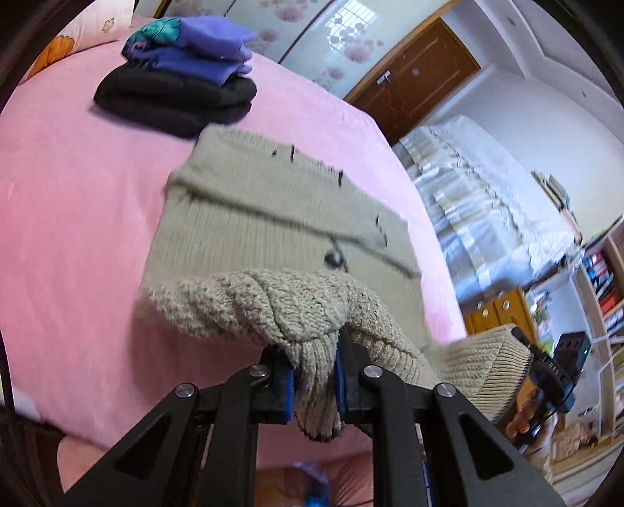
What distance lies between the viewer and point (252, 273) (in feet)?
0.336

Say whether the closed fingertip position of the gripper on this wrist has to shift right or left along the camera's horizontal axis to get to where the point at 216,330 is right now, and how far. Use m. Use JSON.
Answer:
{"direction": "left", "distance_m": 0.042}

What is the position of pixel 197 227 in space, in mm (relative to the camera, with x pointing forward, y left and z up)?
(257, 133, 45)

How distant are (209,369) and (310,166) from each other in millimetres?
444

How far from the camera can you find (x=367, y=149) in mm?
857

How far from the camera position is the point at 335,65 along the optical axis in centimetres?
156.9

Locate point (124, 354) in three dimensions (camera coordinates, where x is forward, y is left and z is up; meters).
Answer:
(0.155, 0.167, -0.080)

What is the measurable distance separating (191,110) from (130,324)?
0.337 meters

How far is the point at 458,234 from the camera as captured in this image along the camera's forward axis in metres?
1.172

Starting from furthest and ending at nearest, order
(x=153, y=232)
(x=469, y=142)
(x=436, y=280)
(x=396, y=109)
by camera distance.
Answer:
(x=396, y=109)
(x=469, y=142)
(x=436, y=280)
(x=153, y=232)

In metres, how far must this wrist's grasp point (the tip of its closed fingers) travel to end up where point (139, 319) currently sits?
0.168

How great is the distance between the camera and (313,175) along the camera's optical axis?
18.82 inches

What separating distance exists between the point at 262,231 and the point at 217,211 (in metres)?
0.066

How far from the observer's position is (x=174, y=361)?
18.4 cm

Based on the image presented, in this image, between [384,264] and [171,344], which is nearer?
[171,344]

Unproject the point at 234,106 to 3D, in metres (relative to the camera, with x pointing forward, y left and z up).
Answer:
(0.378, 0.149, 0.312)

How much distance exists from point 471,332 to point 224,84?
1.430m

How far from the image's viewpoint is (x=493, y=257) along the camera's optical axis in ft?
3.261

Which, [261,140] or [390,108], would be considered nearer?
[261,140]

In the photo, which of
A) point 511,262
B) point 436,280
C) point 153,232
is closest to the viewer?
point 153,232

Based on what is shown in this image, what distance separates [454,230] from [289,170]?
116.0cm

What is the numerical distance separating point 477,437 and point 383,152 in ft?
3.795

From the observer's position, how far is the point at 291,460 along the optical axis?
0.648ft

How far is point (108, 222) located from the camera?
191 millimetres

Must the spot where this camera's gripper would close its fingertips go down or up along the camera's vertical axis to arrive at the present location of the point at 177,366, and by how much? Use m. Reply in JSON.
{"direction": "down", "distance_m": 0.059}

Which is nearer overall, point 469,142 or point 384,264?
point 384,264

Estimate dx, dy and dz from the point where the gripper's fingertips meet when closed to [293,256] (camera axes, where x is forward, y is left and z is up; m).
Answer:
(0.193, 0.024, 0.046)
